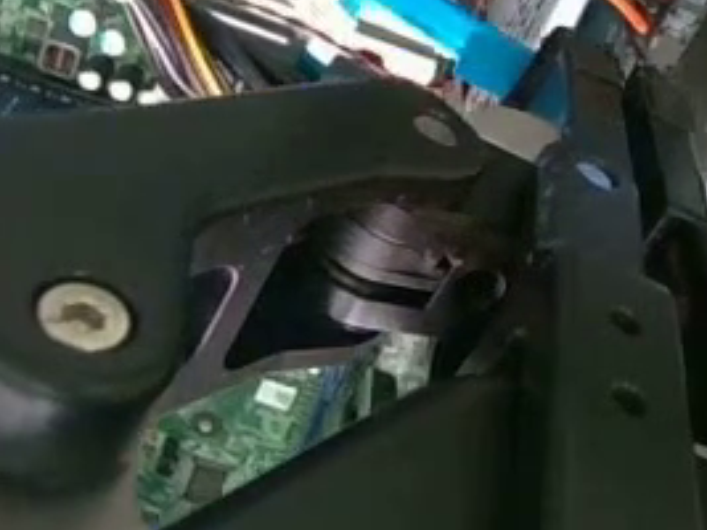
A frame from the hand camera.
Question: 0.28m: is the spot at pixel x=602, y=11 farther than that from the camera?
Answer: no

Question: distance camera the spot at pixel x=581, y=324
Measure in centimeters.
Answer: 8.6cm

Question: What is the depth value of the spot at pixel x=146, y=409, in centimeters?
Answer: 7.3cm

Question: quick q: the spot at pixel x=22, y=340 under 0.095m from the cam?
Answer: yes

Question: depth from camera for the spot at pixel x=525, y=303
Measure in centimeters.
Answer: 9.4cm

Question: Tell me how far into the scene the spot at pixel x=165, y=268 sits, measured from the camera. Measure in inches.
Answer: 3.1in

